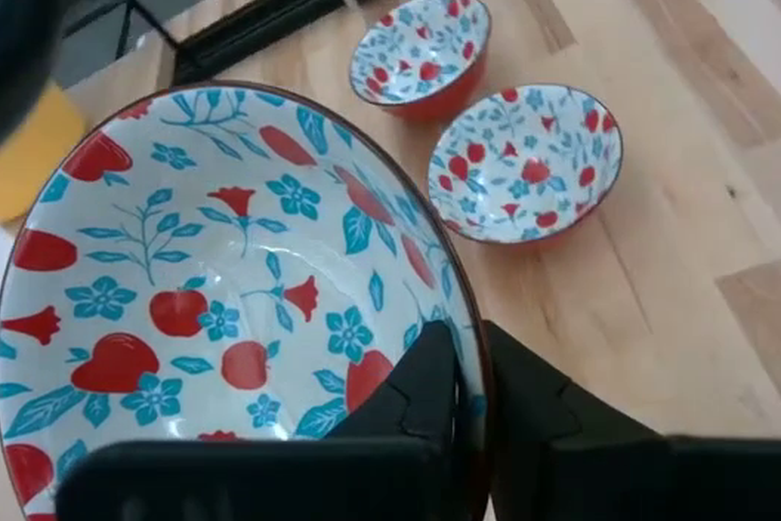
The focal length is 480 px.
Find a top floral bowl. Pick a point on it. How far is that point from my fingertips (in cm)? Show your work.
Where the fingertips would meet: pixel (464, 346), depth ≈ 11.0 cm
Top floral bowl: pixel (527, 153), depth ≈ 34.2 cm
Ahead = object depth - fingertip depth = 34.2 - 11.0 = 23.2 cm
Right of the fingertips ≈ 6.6 cm
Down from the fingertips ≈ -9.7 cm
Total distance = sqrt(ahead^2 + right^2 + down^2) = sqrt(23.2^2 + 6.6^2 + (-9.7)^2) = 26.0 cm
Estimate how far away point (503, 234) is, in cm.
32.2
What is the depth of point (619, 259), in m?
0.301
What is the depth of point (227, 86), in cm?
10.4
